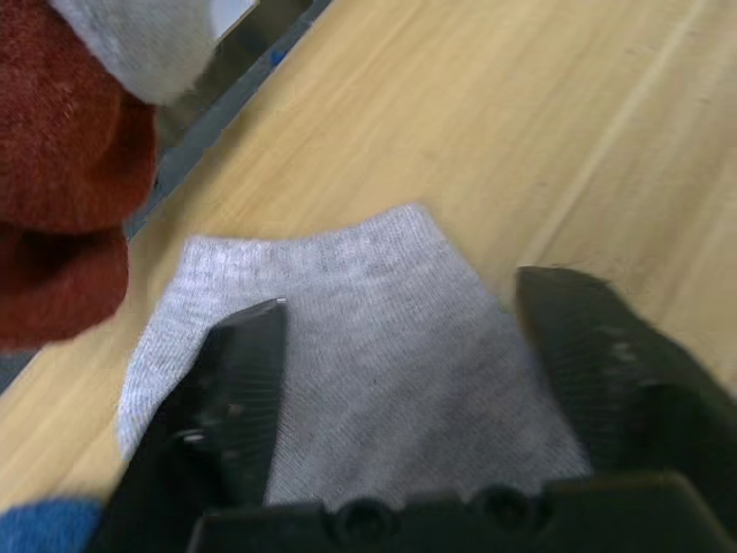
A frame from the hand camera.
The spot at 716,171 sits 111 millimeters from the camera.
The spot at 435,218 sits 120 millimeters from the camera.
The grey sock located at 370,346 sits 105 millimeters from the camera.
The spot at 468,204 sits 119 millimeters from the camera.
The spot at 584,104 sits 123 millimeters from the camera.
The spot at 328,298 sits 116 millimeters from the camera.
